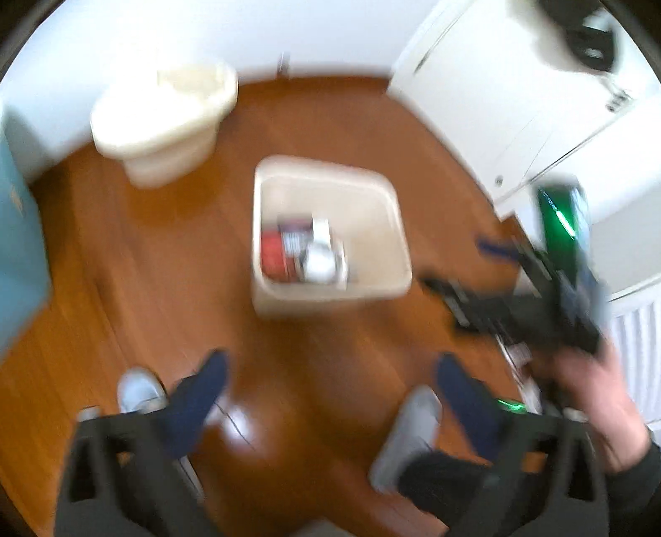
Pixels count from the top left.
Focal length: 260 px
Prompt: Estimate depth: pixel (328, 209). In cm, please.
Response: 50.8

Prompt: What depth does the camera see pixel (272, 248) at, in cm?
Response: 48.8

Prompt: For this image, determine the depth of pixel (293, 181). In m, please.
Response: 0.408

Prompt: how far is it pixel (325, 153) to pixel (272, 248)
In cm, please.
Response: 45.3

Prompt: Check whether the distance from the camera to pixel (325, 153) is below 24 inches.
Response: no

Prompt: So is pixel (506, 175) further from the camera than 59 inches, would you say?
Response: no

